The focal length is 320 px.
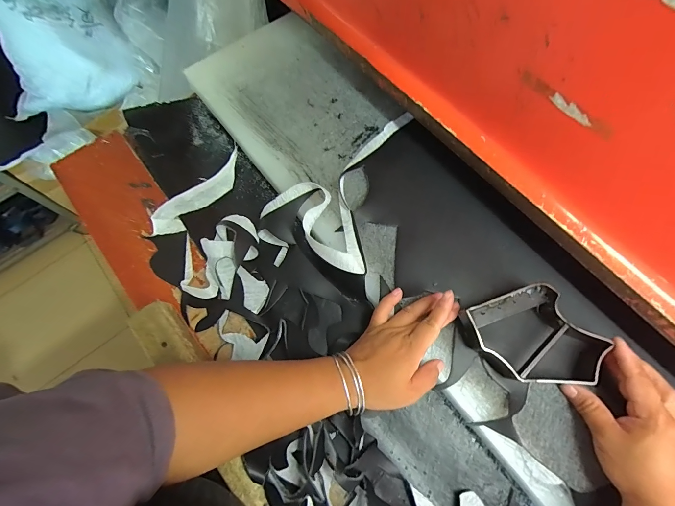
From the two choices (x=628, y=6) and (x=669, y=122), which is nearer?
(x=628, y=6)

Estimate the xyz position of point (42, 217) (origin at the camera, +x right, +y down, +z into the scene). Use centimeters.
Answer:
(-111.8, -13.7, 119.6)

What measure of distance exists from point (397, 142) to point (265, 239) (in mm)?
238

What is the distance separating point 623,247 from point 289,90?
18.77 inches

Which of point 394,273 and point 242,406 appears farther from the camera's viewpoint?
point 394,273

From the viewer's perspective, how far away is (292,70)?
1.648ft

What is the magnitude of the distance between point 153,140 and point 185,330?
11.72 inches

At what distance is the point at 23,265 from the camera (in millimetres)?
1235

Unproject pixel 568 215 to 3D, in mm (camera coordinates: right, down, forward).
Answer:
(254, -41, 346)

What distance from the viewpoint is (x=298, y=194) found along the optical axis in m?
0.429

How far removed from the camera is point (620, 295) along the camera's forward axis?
33.8 cm

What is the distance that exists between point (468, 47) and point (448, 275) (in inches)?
9.94

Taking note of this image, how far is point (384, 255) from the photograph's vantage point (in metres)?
0.410

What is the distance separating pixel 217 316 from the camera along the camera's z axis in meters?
0.397

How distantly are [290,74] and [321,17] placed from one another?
8.9 cm

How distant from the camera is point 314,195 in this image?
433 millimetres

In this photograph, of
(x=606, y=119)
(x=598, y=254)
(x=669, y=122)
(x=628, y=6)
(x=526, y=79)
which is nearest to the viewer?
(x=628, y=6)

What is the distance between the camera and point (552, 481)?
32.0cm

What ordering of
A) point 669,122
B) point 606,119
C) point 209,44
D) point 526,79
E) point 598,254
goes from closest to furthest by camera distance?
1. point 669,122
2. point 606,119
3. point 526,79
4. point 598,254
5. point 209,44

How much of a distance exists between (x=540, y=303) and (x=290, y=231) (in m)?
0.324

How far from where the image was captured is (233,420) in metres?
0.256

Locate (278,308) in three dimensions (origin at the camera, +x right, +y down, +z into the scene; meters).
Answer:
(-0.078, 0.072, 0.415)

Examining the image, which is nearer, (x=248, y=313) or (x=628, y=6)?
(x=628, y=6)
